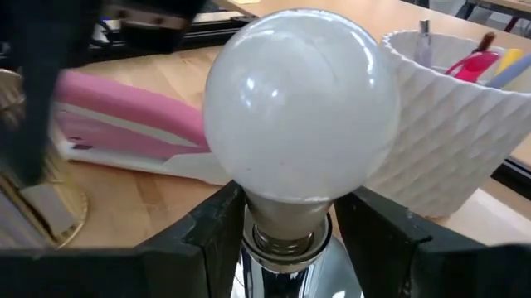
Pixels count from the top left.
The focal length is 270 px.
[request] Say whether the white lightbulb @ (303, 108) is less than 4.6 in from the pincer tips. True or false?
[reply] True
